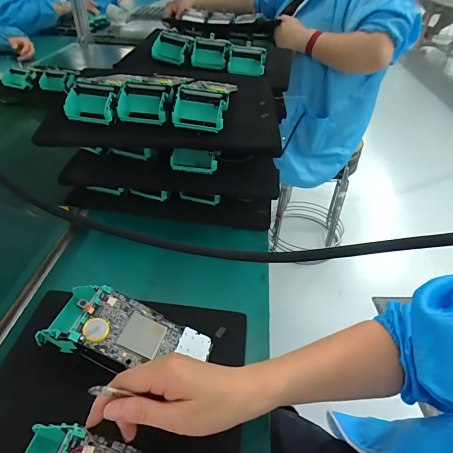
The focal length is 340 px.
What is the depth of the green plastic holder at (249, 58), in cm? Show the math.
Opposite edges: (228, 58), (265, 63)
Real size ≈ 7.1 cm
Size in the image = sqrt((265 - 228)^2 + (63 - 58)^2) = 37 px
Distance = focal length * real size / size in the image = 340 * 7.1 / 37 = 65.2 cm
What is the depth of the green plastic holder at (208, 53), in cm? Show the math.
Opposite edges: (191, 51), (227, 56)
Real size ≈ 7.2 cm
Size in the image = sqrt((227 - 191)^2 + (56 - 51)^2) = 36 px
Distance = focal length * real size / size in the image = 340 * 7.2 / 36 = 68.0 cm
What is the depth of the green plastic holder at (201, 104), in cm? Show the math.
Opposite edges: (175, 100), (227, 109)
Real size ≈ 7.3 cm
Size in the image = sqrt((227 - 175)^2 + (109 - 100)^2) = 53 px
Distance = focal length * real size / size in the image = 340 * 7.3 / 53 = 46.8 cm
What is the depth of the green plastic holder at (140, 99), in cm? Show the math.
Opposite edges: (117, 100), (167, 108)
Real size ≈ 7.2 cm
Size in the image = sqrt((167 - 117)^2 + (108 - 100)^2) = 51 px
Distance = focal length * real size / size in the image = 340 * 7.2 / 51 = 48.0 cm
